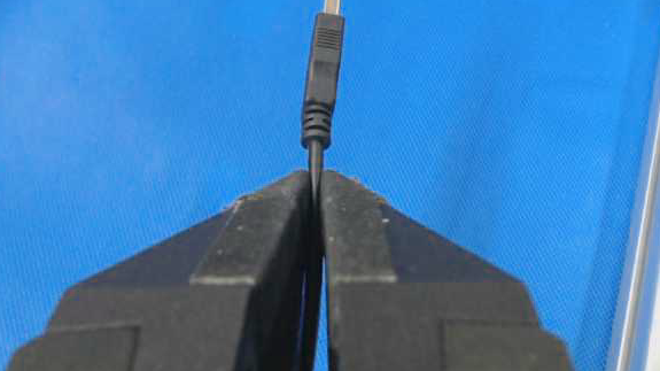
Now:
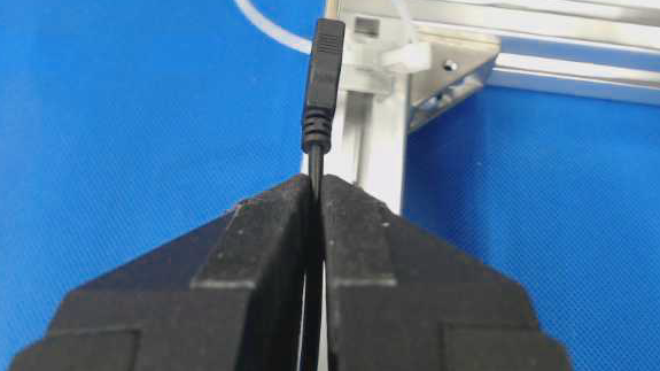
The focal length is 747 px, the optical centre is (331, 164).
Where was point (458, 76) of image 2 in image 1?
out of view
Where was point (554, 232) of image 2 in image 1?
out of view
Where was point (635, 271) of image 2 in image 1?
out of view
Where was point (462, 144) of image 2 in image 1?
out of view
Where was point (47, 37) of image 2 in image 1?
out of view
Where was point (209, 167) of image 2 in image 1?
[572, 96]
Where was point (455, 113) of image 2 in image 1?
out of view
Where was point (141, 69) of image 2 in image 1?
[515, 2]
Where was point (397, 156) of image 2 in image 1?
out of view
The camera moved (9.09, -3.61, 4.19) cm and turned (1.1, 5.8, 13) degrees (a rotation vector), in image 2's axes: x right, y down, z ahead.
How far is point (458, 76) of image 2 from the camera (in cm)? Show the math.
Same point in image 1: out of view, so can't triangulate
Depth ≈ 22.7 cm
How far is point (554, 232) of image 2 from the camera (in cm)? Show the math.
Same point in image 1: out of view, so can't triangulate
Depth ≈ 22.7 cm
